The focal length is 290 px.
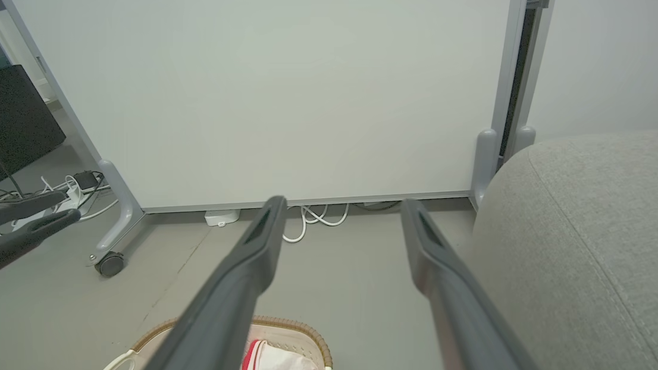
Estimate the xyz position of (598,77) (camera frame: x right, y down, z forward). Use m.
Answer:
(0.529, -0.214, 0.528)

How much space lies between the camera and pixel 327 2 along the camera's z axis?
1.725 ft

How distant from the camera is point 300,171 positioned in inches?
29.04

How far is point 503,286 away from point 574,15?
508 millimetres

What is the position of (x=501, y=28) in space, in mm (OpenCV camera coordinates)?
(315, -287, 510)

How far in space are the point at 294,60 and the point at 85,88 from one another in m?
0.497

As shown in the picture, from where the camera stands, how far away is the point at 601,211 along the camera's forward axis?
23.5 centimetres

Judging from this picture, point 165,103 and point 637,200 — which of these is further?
point 165,103

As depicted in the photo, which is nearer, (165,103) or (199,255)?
(165,103)

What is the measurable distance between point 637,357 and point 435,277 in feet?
0.650

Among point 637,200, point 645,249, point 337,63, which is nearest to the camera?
point 645,249

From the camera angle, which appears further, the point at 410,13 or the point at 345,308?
the point at 345,308

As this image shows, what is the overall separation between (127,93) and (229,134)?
0.783 ft

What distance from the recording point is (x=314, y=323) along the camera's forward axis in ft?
1.879

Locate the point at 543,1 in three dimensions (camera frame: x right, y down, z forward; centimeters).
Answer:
(37.4, -32.3, 47.8)

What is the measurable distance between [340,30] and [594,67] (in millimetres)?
497

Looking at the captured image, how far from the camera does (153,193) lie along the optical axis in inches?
33.03

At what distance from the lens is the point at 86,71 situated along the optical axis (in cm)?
65.7

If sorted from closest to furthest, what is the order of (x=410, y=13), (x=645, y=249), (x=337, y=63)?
(x=645, y=249) → (x=410, y=13) → (x=337, y=63)

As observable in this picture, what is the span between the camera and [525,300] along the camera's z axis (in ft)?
0.869

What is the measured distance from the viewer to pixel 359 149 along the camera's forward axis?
683 millimetres

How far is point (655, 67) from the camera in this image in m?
0.498

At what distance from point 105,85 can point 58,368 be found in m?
0.602
